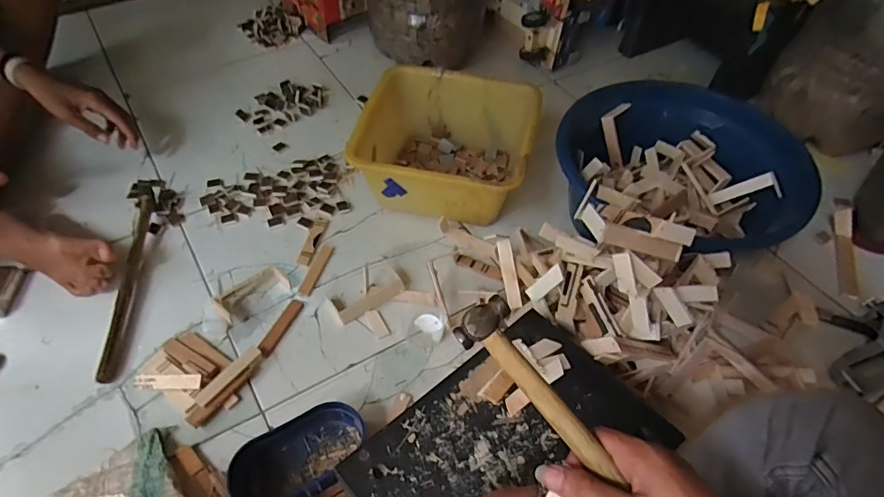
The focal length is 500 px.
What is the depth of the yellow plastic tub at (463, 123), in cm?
82.6
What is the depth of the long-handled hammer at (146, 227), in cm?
74.1
